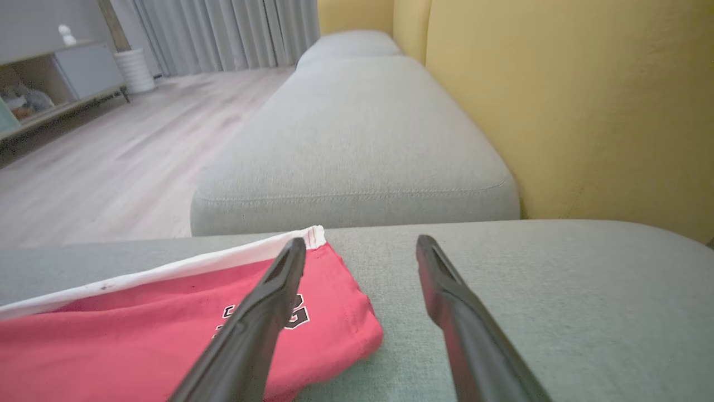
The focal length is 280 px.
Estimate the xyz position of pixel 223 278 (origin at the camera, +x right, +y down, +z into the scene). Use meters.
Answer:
(-0.117, 0.048, 0.241)

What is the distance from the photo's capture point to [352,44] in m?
1.554

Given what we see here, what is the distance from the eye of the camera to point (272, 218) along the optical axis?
434 mm

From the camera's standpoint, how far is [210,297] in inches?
8.76

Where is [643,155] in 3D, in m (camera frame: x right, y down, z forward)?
(0.352, -0.084, 0.322)

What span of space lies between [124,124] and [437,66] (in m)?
2.076

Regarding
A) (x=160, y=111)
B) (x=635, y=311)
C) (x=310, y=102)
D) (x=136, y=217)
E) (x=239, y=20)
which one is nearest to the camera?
(x=635, y=311)

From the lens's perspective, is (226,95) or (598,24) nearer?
(598,24)

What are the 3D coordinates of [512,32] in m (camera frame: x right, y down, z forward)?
(0.285, -0.351, 0.492)

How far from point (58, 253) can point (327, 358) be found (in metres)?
0.349

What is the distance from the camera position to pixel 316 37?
289.1cm

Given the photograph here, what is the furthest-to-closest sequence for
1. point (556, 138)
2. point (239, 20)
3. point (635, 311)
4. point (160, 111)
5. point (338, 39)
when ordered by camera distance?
point (239, 20)
point (160, 111)
point (338, 39)
point (556, 138)
point (635, 311)

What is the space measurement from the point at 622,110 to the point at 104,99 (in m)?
3.443

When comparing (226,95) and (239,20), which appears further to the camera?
(239,20)

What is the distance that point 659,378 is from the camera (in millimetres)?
160

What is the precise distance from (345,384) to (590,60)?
449mm

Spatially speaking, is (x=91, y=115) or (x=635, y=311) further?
(x=91, y=115)

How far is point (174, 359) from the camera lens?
17.8cm

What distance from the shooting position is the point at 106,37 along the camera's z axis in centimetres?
232.7

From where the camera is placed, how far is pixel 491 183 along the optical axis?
435 millimetres

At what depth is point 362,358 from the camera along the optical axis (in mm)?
180

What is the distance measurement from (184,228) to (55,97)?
6.571ft

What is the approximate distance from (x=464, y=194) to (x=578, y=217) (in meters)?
0.162
